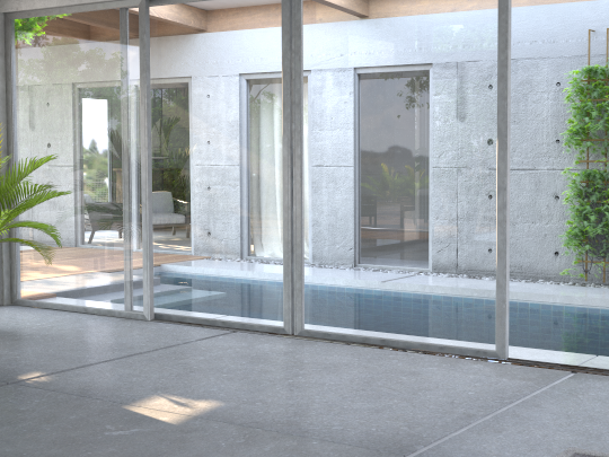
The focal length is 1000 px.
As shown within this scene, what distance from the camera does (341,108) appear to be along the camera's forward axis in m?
7.52

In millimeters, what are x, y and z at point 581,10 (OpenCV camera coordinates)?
(2981, -2348, 10558)

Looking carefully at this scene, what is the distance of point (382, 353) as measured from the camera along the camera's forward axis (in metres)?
7.14

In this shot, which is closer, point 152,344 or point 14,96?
point 152,344

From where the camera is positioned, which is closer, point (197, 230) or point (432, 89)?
point (432, 89)

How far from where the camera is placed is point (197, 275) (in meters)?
8.48

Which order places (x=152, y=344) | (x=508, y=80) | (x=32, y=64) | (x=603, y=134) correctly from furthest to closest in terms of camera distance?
(x=603, y=134)
(x=32, y=64)
(x=152, y=344)
(x=508, y=80)

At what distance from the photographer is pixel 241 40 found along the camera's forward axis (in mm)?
8048

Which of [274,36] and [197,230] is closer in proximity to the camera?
[274,36]

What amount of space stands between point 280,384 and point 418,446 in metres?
1.56

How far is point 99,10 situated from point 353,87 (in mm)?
2695

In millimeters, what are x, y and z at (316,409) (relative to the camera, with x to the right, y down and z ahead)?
(69, 1009, 5617)

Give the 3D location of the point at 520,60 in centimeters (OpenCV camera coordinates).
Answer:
(241, -188, 1101)

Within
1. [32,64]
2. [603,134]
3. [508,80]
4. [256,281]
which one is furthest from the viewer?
[603,134]

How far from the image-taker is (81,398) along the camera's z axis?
597 cm

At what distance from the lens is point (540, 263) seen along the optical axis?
11017mm

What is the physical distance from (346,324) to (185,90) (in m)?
2.43

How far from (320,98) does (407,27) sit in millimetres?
908

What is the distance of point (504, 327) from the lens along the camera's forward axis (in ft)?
22.4

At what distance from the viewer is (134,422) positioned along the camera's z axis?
541cm

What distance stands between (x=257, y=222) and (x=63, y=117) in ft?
7.63

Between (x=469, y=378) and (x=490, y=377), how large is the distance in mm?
136

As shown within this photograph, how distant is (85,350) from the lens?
745 centimetres
